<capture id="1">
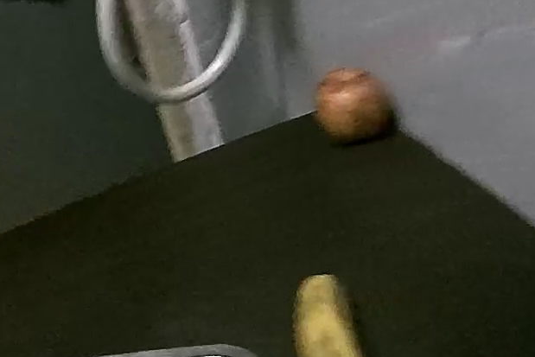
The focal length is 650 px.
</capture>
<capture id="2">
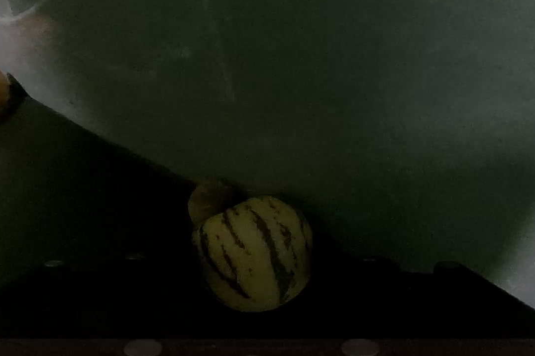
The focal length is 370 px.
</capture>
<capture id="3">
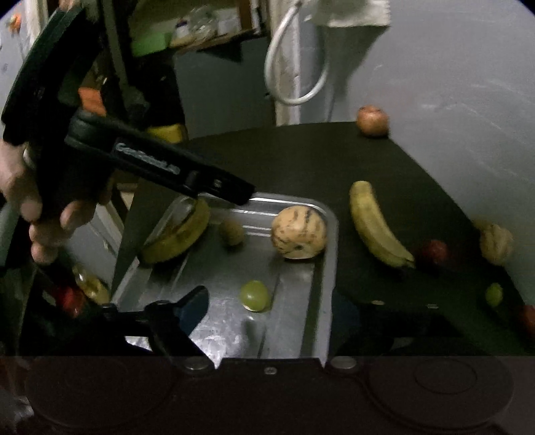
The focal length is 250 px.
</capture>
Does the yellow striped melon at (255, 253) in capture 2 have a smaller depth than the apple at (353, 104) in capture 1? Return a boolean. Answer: true
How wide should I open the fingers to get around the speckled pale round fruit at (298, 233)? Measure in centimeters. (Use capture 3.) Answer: 5.2 cm
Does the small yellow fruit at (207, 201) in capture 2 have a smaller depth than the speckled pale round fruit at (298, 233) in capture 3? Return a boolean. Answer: true
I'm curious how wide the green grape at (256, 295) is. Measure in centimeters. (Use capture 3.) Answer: 2.6 cm
